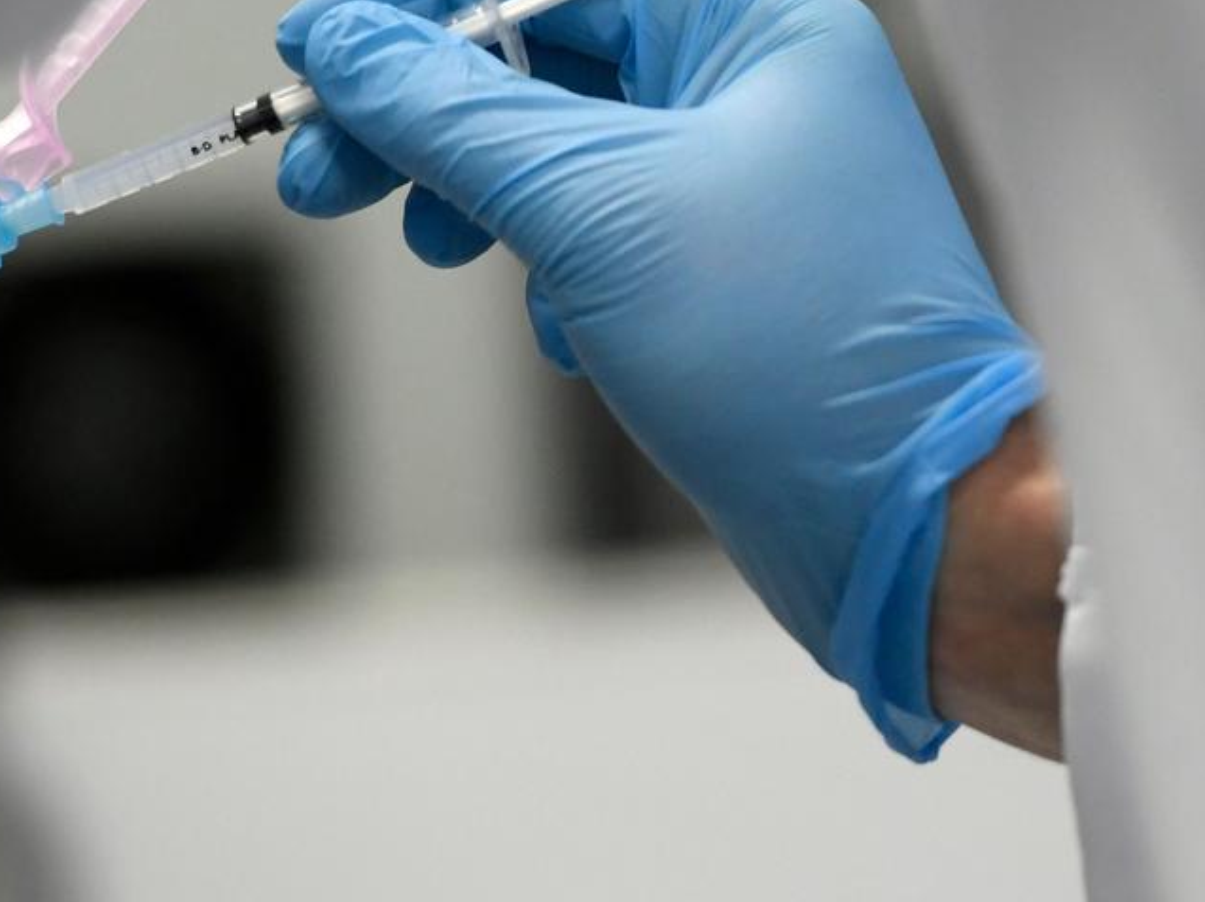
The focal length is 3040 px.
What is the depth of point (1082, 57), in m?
0.322
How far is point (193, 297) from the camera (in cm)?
70.4
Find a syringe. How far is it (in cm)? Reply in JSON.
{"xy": [279, 108], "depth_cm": 45.9}
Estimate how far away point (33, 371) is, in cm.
70.5
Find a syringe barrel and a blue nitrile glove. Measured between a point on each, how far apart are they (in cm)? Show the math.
Syringe barrel: pixel (148, 167), depth: about 46.7 cm
Blue nitrile glove: pixel (698, 244), depth: about 41.0 cm
Difference across the image: about 7.7 cm
Depth difference = 46.7 - 41.0 = 5.7 cm
Total distance = sqrt(difference across the image^2 + depth difference^2) = sqrt(7.7^2 + 5.7^2) = 9.6 cm
